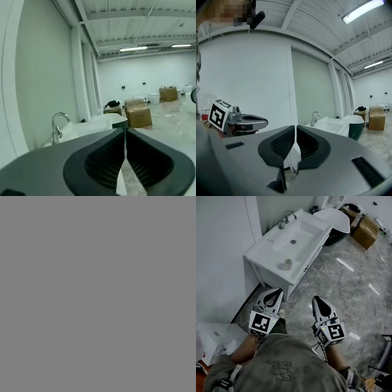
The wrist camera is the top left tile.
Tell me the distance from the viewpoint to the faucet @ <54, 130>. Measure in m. 0.864
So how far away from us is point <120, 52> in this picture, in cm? 457.9
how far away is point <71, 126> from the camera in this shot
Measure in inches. 52.4
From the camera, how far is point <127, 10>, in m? 1.963
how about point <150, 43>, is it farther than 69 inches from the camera yes
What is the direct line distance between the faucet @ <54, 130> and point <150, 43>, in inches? 191.6
